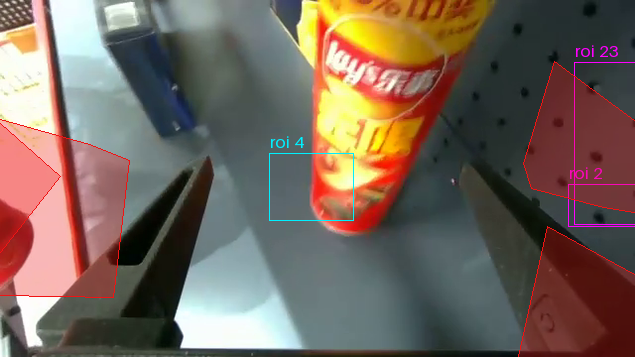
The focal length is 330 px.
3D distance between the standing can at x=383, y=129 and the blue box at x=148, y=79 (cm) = 20
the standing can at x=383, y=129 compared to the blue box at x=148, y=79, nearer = standing can
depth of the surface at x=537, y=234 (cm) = 8
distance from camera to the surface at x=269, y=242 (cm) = 27
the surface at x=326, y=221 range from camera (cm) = 26
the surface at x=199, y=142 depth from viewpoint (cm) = 32
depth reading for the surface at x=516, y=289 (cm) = 9
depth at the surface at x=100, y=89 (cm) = 35
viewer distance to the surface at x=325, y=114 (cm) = 16
